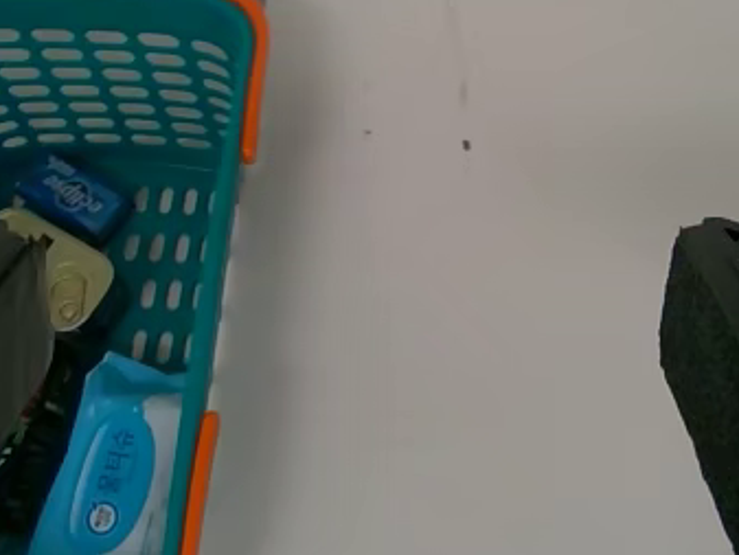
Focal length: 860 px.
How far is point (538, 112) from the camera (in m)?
0.51
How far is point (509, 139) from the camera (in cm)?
50.0
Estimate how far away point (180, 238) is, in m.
0.62
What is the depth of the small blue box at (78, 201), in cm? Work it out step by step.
Actual size ~ 8.1 cm
Edge pixels: (26, 171), (119, 225)
Size in the image = sqrt((119 - 26)**2 + (225 - 171)**2) = 108 px
Depth = focal length * actual size / size in the image = 860 * 8.1 / 108 = 64.5 cm
